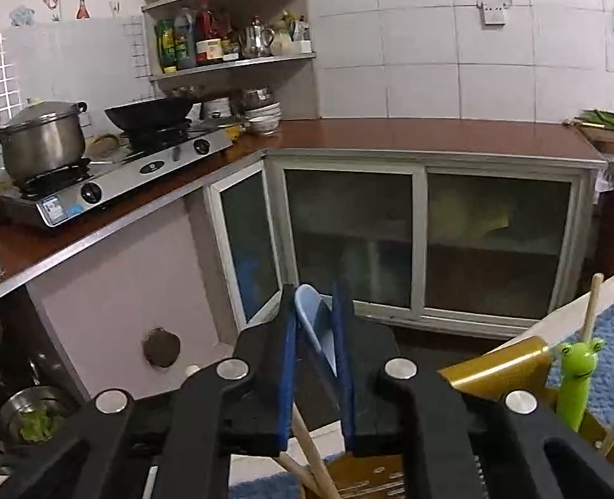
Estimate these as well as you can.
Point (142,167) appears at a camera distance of 37.8 inches.
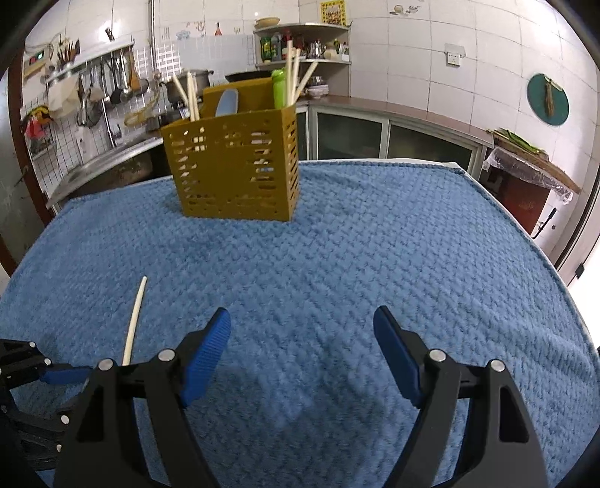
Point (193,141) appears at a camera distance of 8.7 inches.
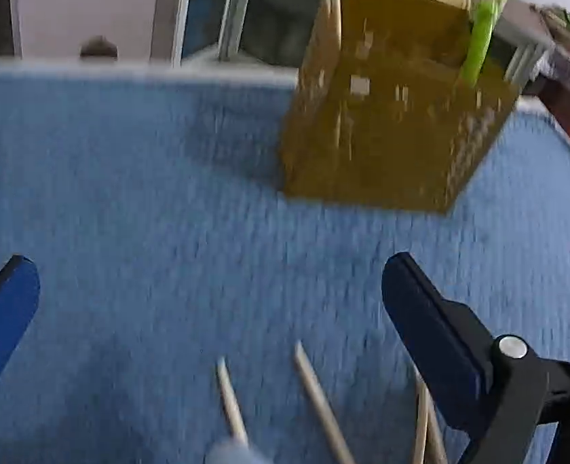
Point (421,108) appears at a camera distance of 10.4 inches.
